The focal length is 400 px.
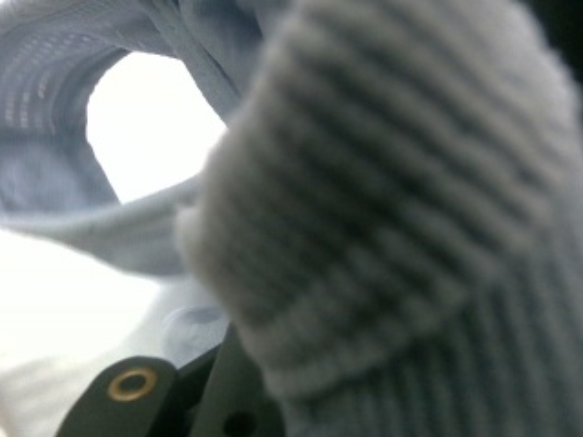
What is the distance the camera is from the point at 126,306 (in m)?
0.293

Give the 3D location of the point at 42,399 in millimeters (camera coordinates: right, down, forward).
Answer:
(-158, 115, 253)

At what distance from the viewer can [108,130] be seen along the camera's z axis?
35.7cm

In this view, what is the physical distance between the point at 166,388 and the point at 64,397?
0.243 meters

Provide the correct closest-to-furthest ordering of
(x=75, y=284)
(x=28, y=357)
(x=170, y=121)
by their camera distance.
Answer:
(x=28, y=357) < (x=75, y=284) < (x=170, y=121)

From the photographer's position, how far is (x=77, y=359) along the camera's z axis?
10.57 inches

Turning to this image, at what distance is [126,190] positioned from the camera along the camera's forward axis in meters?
0.337

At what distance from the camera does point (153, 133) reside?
36.9 cm

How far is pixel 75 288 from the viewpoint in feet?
0.948

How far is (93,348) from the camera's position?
274mm

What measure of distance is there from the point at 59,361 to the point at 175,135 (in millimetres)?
210

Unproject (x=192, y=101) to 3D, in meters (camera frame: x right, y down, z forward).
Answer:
(-0.100, -0.118, 0.400)

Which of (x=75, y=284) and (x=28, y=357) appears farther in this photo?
(x=75, y=284)

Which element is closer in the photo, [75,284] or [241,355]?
[241,355]

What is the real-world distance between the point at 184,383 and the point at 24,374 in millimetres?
250

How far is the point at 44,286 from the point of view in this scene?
284 millimetres

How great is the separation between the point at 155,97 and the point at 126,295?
198 millimetres

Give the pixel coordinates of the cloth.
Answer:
[423, 237]
